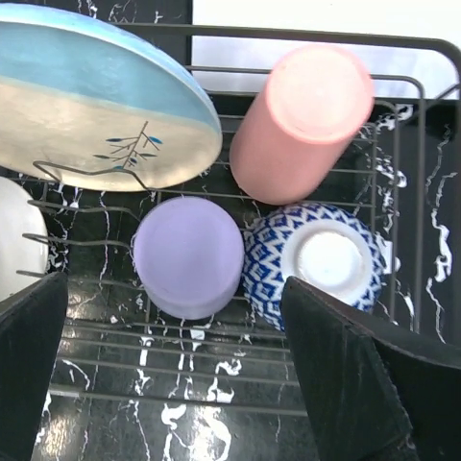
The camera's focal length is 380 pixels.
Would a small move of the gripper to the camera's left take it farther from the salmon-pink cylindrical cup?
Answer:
Yes
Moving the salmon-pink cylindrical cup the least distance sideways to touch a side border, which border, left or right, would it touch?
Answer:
Right
